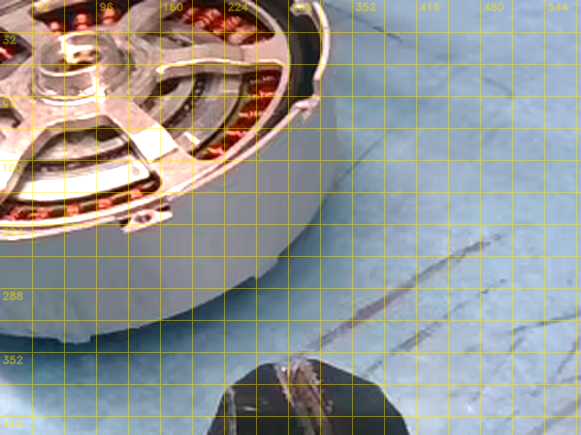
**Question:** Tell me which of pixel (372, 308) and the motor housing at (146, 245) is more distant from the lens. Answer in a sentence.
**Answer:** That's pixel (372, 308).

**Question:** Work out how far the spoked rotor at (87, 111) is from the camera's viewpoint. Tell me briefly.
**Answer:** 14.9 cm from the camera.

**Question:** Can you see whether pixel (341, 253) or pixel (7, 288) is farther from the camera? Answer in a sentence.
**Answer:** It would be pixel (341, 253).

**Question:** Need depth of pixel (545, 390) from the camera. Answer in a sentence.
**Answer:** That's 13.2 cm.

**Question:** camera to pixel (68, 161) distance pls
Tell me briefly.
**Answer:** Maybe 14.6 cm.

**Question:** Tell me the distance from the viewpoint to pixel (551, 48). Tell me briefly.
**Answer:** Estimated at 20.5 cm.

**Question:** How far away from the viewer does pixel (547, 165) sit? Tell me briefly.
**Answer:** Roughly 17.3 cm.

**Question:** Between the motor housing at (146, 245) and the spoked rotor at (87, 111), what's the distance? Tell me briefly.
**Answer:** Roughly 3.5 cm.

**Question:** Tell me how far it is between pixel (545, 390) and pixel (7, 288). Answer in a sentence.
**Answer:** My estimate is 8.9 cm.

